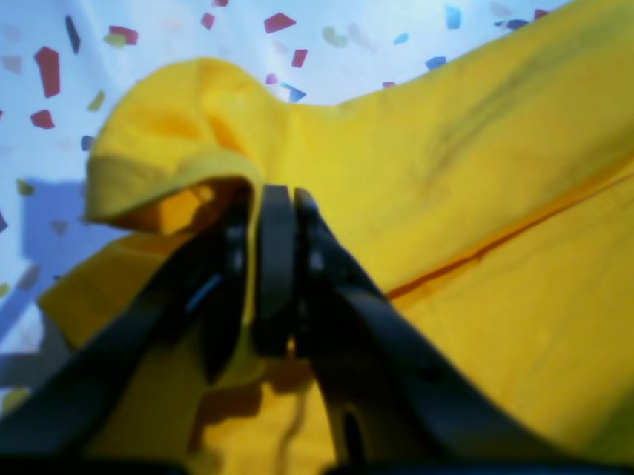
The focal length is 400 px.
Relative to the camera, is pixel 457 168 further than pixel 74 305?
Yes

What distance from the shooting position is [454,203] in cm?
18.1

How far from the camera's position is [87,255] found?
0.155 metres

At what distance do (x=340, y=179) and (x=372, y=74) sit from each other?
0.056 m

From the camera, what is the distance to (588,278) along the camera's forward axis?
207mm

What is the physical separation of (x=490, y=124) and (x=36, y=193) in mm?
196

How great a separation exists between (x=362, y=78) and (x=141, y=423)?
17.2 centimetres

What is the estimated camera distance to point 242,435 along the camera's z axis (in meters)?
0.162

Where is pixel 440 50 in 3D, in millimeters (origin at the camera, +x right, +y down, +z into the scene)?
(57, -89, 201)

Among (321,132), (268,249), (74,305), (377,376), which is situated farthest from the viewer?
(321,132)

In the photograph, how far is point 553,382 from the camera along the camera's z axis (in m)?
0.198

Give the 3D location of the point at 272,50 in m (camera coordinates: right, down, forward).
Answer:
(-0.021, -0.084, 0.181)

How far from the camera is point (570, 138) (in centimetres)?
19.5

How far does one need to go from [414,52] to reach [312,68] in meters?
0.050

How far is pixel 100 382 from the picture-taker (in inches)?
2.21

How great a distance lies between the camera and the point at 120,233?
0.519 feet

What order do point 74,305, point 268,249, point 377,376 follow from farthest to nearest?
point 74,305, point 268,249, point 377,376

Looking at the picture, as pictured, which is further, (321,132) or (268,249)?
(321,132)

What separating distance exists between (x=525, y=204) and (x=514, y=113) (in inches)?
1.63

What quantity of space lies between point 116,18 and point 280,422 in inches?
7.31

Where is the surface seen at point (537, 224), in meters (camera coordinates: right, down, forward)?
(0.102, -0.006, 0.203)

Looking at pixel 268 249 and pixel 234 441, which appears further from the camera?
pixel 234 441

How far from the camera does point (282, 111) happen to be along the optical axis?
0.554 ft
